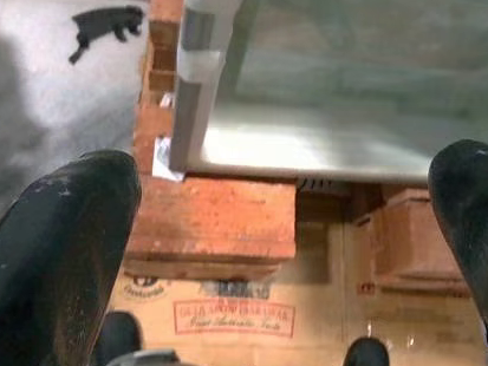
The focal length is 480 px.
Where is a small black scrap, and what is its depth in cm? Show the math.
Location: (95, 23)
Edge pixels: (77, 38), (140, 10)
Apparent size = sqrt((140 - 77)^2 + (38 - 10)^2) = 69 px
Actual size ≈ 12.4 cm
Depth = focal length * actual size / apparent size = 480 * 12.4 / 69 = 86.3 cm
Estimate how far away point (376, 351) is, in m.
0.71
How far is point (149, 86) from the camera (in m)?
0.79
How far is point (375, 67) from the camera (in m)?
0.53
